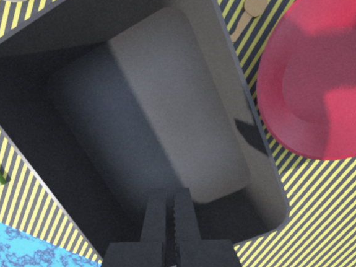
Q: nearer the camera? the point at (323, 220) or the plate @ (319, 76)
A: plate @ (319, 76)
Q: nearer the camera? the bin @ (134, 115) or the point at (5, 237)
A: bin @ (134, 115)
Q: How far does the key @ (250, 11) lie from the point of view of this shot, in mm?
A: 143
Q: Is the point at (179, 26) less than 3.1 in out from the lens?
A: no
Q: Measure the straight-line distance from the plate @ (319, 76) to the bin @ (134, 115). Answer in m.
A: 0.186
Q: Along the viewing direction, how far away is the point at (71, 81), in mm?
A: 153
